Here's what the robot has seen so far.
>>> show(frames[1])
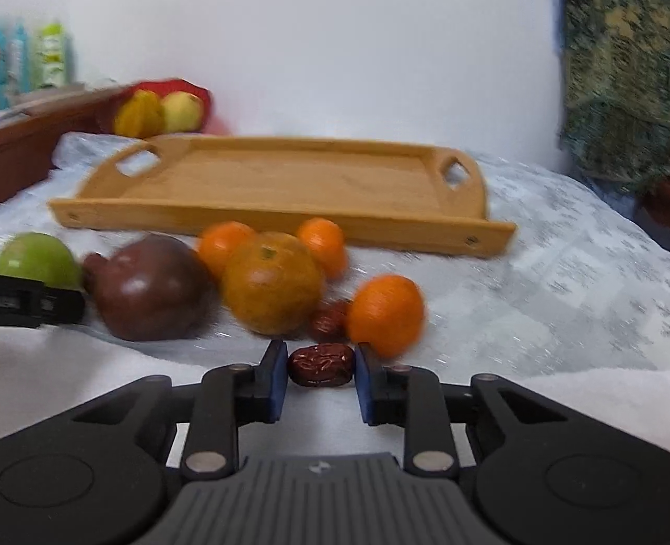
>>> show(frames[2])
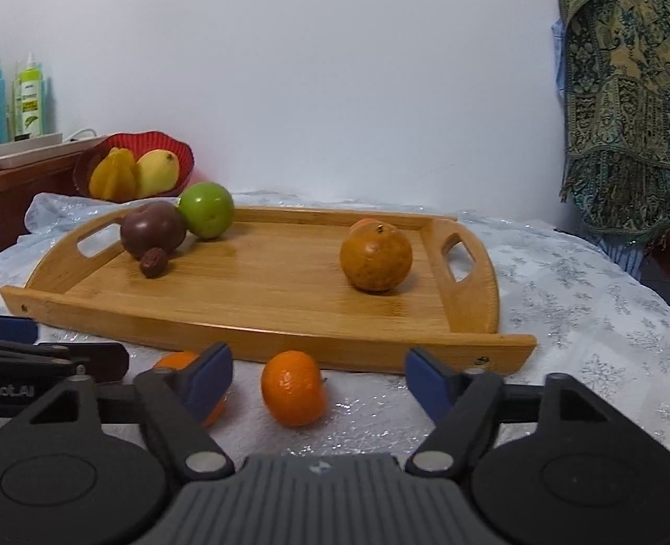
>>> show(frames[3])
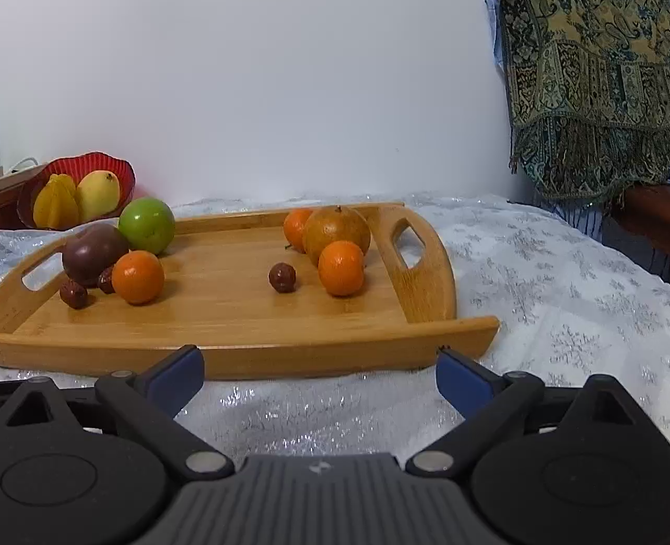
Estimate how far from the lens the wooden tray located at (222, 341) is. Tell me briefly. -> Roughly 19.1 centimetres from the viewpoint.
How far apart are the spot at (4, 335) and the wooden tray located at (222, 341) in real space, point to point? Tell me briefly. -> Somewhere around 16.5 centimetres.
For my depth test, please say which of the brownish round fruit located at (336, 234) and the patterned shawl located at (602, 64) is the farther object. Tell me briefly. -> Farther: the patterned shawl
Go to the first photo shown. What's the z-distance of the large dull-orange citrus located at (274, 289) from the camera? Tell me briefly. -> Depth: 17.6 centimetres.
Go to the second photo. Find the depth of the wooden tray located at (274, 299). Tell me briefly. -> Roughly 27.6 centimetres.
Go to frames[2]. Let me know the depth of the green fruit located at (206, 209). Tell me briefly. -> Estimated at 36.1 centimetres.
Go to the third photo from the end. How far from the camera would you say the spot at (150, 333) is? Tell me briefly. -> 17.4 centimetres or so.
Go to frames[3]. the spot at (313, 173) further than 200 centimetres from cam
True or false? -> False
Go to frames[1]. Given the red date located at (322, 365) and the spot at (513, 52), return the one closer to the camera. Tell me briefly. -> the red date located at (322, 365)
